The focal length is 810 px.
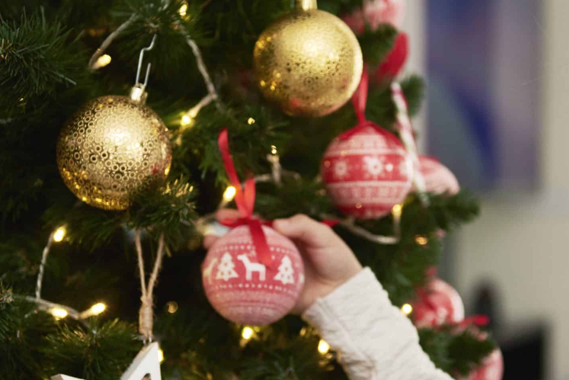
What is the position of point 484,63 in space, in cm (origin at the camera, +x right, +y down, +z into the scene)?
(61, -39, 243)

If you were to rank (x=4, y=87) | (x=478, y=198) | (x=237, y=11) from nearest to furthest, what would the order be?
1. (x=4, y=87)
2. (x=237, y=11)
3. (x=478, y=198)

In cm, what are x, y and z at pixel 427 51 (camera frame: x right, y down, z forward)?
(40, -39, 225)

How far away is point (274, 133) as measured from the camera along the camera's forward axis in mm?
728

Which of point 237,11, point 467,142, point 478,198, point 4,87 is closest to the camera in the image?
point 4,87

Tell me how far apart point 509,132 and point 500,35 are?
310mm

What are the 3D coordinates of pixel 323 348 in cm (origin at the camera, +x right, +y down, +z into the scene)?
(4, 16, 80)

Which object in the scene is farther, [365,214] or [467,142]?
[467,142]

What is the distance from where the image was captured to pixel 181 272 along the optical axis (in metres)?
0.83

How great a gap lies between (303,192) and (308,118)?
0.28ft

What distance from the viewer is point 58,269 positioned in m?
0.72

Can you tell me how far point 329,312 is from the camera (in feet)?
2.53

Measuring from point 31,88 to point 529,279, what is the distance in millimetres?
2417

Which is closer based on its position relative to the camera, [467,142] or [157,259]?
[157,259]

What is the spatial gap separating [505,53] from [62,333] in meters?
2.17

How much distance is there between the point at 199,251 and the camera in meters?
0.82

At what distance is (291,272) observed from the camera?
26.6 inches

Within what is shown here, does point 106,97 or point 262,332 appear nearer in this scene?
point 106,97

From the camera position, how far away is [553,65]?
285 cm

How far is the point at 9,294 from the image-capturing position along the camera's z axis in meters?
0.61

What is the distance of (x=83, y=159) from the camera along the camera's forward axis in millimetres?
622

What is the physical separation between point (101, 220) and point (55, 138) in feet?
0.30

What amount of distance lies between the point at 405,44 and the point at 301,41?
0.28 meters
